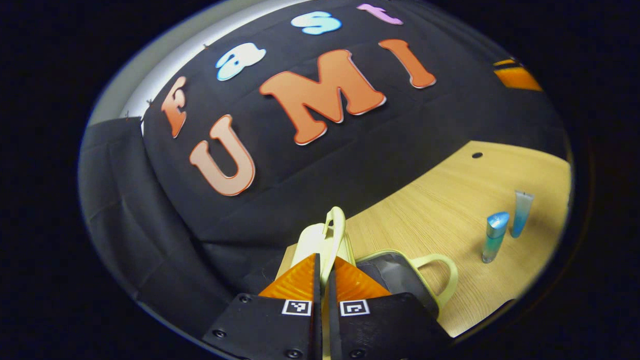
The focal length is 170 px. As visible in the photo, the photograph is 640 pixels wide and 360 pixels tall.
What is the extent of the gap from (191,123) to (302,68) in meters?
0.574

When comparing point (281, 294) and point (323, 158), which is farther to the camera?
point (323, 158)

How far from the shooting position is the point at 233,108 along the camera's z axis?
1.768 ft

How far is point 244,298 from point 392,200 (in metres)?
0.745

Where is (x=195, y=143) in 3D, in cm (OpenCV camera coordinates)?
(-58.2, -19.7, 59.2)

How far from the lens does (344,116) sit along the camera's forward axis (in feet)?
1.883

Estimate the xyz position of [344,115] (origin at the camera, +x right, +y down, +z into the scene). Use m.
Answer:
(0.092, -0.274, 0.572)

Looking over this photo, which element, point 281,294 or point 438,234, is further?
point 438,234

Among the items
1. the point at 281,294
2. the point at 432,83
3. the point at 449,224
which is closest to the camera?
the point at 281,294

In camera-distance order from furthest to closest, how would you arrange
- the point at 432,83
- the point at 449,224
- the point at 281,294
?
the point at 432,83, the point at 449,224, the point at 281,294

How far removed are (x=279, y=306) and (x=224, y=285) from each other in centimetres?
101.4

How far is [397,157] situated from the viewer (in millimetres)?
640

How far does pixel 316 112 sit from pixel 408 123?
1.258 feet

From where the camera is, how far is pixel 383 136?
60.8 centimetres

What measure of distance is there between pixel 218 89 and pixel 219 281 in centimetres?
111.7

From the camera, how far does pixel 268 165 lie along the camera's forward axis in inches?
24.60

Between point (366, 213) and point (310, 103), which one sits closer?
point (310, 103)

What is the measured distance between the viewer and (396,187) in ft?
2.261

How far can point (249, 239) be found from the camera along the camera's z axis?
73.8cm

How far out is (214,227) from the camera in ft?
2.310

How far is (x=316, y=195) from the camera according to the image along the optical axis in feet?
2.236

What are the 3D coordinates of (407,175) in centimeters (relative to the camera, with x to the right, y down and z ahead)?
(39.5, -2.5, 67.1)

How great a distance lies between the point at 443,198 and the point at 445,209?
0.233 ft
